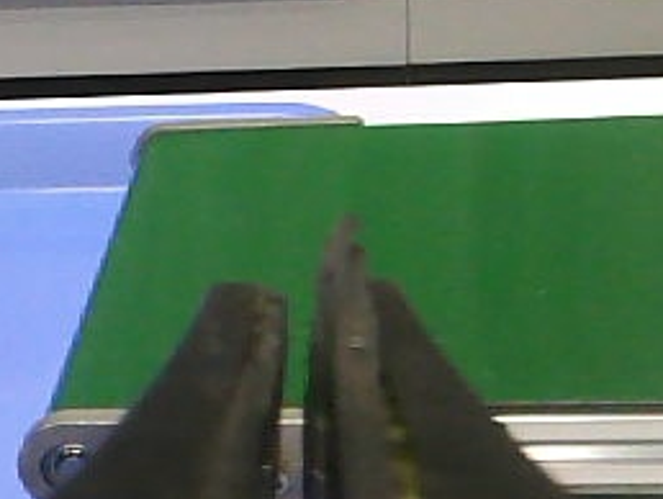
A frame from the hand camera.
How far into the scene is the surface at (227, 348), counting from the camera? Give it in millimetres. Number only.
102

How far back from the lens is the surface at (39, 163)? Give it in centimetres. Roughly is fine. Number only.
54

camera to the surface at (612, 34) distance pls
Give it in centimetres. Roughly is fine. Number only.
61

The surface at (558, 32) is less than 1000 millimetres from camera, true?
yes

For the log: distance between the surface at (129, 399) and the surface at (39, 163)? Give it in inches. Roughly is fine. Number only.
10

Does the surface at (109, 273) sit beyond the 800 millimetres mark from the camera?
no

